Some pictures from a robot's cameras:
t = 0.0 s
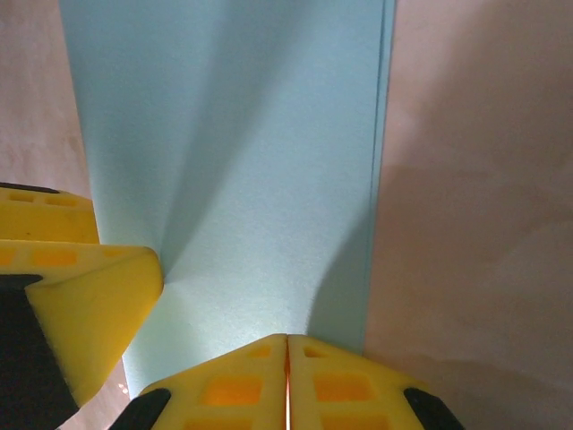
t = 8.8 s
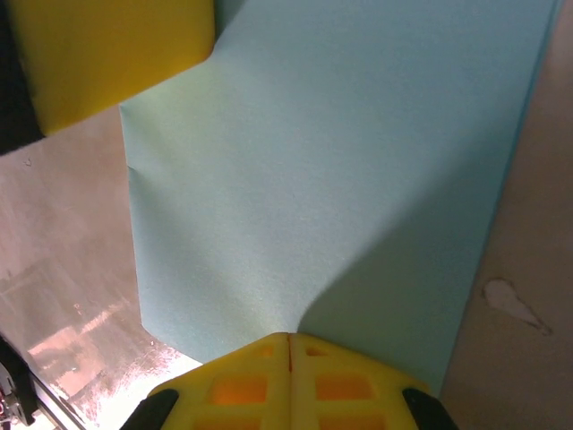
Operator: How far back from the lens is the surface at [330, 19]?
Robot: 0.06 m
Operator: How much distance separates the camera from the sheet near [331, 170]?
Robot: 0.07 m
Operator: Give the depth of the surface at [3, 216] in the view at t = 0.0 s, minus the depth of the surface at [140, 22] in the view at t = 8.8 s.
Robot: 0.06 m
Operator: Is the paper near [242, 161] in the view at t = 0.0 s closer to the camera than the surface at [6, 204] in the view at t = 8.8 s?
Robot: yes
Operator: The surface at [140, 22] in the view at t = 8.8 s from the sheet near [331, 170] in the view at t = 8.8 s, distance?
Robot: 0.04 m
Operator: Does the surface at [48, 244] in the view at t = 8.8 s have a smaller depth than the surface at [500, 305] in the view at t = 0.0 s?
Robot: no
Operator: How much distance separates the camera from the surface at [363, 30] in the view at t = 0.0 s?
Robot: 0.06 m
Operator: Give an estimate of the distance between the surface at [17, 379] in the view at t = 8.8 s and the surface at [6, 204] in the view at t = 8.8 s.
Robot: 0.18 m
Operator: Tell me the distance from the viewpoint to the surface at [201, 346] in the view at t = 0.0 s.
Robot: 0.12 m
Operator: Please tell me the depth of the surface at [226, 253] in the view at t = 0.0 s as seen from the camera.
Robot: 0.10 m
